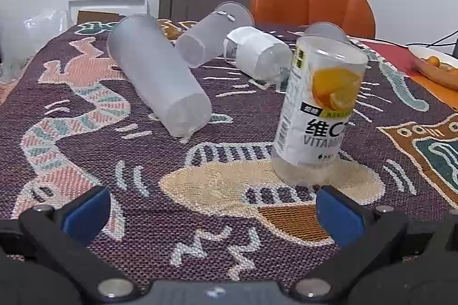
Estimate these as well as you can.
the white label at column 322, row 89 is the destination; in depth from the camera, the frosted translucent plastic cup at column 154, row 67 goes closer
Moving the frosted translucent plastic cup over to the white label requires a horizontal shift in the frame to the right.
